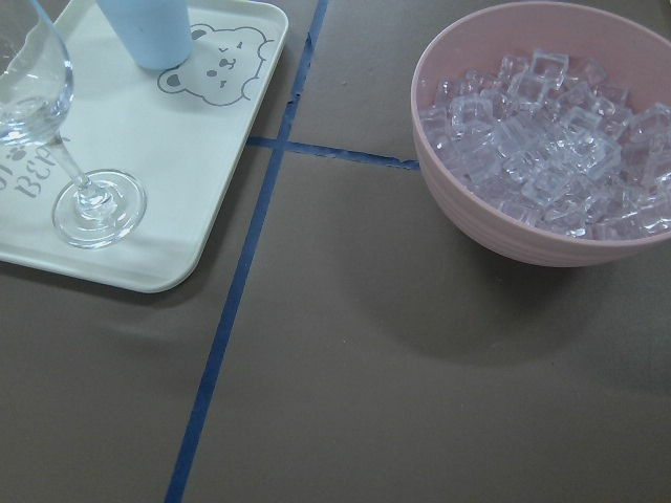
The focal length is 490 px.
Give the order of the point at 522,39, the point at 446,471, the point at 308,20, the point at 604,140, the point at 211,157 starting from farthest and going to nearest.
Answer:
the point at 308,20
the point at 211,157
the point at 522,39
the point at 604,140
the point at 446,471

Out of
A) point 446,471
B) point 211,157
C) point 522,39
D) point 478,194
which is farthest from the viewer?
point 211,157

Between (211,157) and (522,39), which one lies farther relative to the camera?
(211,157)

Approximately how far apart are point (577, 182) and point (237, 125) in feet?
0.891

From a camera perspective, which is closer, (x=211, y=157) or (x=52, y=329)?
(x=52, y=329)

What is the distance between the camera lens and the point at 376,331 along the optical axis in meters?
0.338

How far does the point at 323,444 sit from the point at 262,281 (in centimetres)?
12.1

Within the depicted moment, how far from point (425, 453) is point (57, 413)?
0.774ft

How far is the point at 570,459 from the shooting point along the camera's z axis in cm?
30.0

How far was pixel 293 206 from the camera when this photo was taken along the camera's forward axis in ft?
1.263

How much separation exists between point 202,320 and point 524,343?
22.3cm

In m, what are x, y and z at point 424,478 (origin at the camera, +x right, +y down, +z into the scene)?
(0.053, 0.136, 0.296)

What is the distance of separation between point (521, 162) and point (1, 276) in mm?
382

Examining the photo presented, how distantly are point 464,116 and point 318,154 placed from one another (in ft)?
0.409

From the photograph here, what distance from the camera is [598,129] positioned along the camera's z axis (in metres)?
0.347

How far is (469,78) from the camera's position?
0.370 m

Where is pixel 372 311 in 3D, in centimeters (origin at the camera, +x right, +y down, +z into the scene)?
(2.6, 4.1, 34.5)

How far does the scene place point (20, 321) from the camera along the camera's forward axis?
1.121ft

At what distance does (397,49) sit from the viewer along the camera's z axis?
0.466 metres

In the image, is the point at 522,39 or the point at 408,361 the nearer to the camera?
the point at 408,361

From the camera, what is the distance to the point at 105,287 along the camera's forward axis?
0.353 meters

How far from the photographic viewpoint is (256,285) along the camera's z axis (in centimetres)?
35.4

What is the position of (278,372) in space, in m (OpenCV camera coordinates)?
(-0.038, 0.079, 0.325)
